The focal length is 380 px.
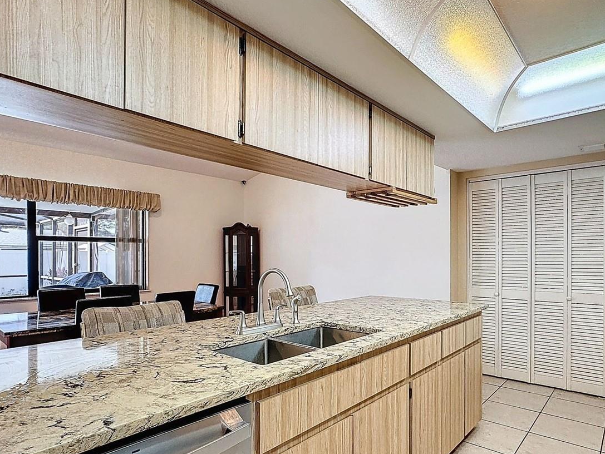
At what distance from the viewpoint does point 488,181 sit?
157 inches

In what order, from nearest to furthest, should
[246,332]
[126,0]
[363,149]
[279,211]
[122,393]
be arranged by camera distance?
[122,393]
[126,0]
[246,332]
[363,149]
[279,211]

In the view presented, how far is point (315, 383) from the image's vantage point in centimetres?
135

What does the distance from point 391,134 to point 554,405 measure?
2.77 meters

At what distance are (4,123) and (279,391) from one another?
14.0 ft

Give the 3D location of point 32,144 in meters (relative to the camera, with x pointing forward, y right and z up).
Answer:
(4.80, -3.12, 0.93)

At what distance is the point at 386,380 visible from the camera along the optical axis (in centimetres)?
170

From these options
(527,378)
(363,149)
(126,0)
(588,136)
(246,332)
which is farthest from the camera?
(527,378)

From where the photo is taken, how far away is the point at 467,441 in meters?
2.52

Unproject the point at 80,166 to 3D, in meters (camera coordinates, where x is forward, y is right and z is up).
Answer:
(5.15, -2.78, 0.74)

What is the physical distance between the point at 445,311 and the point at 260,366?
5.59 ft

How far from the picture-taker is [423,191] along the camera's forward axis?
2.95 m

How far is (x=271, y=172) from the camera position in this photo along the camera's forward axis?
2236 millimetres

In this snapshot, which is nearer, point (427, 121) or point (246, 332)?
point (246, 332)

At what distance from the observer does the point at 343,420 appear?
1.45 meters

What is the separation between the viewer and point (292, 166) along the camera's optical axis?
2.06m

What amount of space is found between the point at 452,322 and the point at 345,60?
169 cm

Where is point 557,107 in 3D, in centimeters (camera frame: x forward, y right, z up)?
(247, 172, 79)

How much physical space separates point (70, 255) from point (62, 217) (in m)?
0.50

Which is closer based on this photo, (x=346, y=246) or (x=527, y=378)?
(x=527, y=378)

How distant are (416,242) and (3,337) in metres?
3.85

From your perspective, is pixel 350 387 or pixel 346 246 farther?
pixel 346 246

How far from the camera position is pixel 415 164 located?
2.82 m
